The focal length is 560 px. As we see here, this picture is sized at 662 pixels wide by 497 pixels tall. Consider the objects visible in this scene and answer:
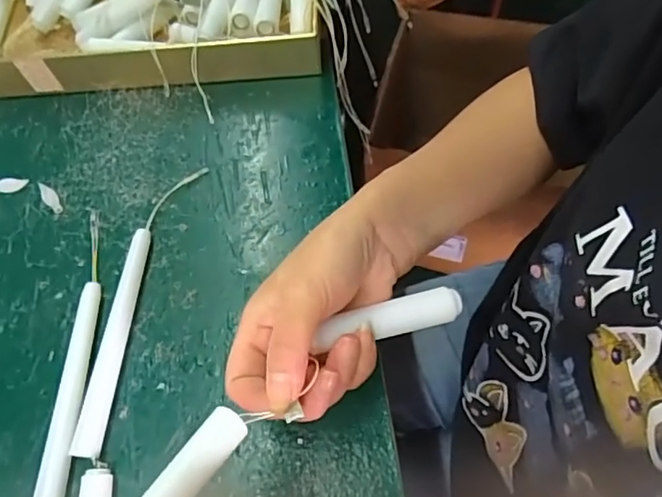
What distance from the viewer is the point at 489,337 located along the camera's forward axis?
0.443 m

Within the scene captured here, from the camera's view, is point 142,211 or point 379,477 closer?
point 379,477

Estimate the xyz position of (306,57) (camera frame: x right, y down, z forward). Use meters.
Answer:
(-0.020, -0.151, 0.437)

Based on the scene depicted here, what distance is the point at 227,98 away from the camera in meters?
0.454

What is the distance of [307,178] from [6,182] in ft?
0.766

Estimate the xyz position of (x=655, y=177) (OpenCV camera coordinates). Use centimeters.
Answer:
(14.7, -3.2, 25.8)

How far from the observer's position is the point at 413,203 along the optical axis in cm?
32.7

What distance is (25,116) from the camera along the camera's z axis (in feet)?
1.497

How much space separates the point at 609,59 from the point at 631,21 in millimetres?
23

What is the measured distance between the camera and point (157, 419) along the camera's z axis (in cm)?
33.9

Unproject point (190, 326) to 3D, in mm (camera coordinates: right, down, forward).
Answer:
(-93, 51, 365)

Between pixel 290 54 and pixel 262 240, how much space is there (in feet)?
0.504

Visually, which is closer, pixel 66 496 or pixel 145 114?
pixel 66 496

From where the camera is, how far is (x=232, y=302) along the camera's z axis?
14.60 inches

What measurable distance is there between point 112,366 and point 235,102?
226mm

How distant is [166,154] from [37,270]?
127 millimetres

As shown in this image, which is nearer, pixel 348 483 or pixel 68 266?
pixel 348 483

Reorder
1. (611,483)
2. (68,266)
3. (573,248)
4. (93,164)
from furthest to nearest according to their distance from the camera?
(93,164), (68,266), (573,248), (611,483)

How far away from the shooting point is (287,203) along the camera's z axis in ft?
1.328

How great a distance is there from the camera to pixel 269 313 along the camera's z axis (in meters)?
0.280

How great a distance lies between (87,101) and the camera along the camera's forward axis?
18.10 inches

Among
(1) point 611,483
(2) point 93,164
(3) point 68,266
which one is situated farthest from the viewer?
(2) point 93,164

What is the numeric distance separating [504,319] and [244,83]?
0.277 m
